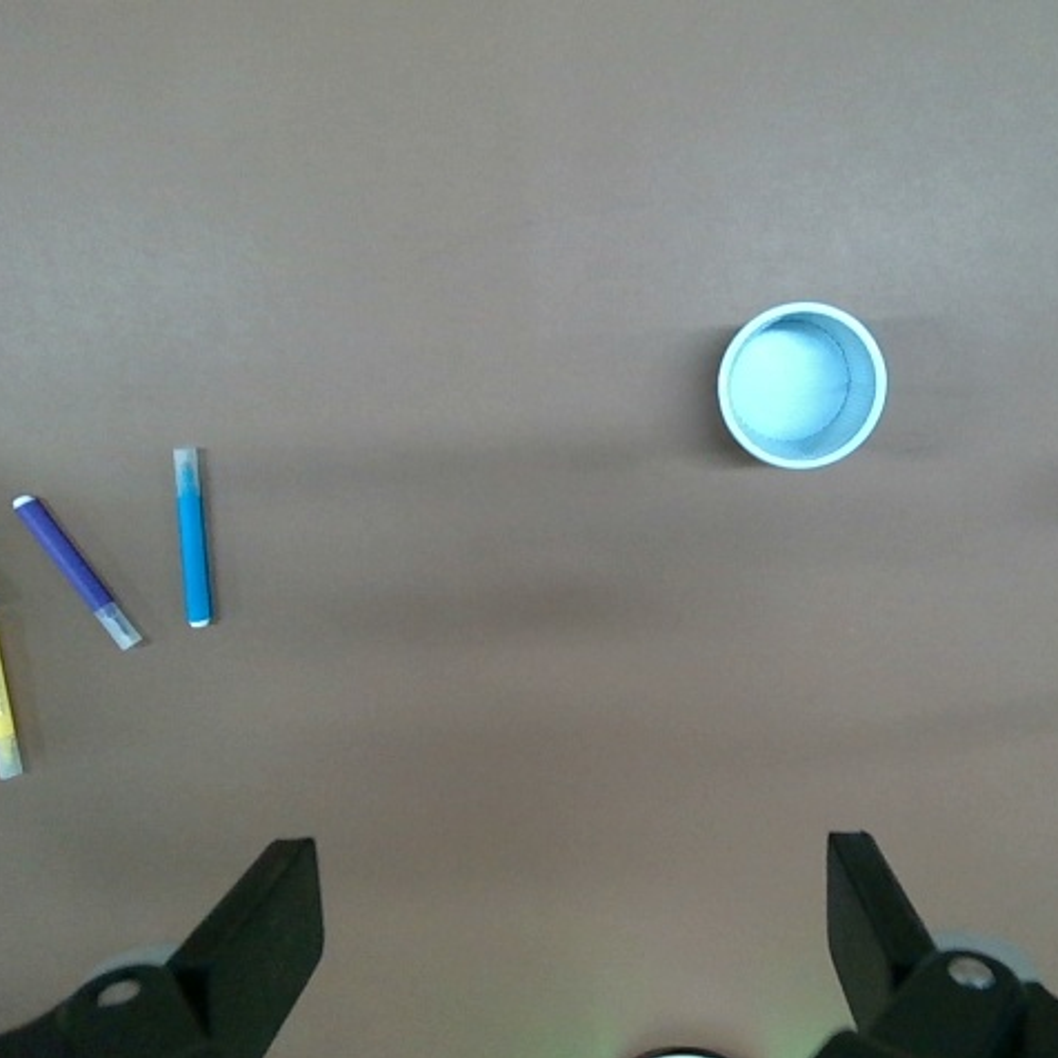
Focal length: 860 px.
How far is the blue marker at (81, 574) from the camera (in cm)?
60.6
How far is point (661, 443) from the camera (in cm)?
57.5
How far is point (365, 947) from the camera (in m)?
0.692
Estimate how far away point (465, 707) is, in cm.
63.3
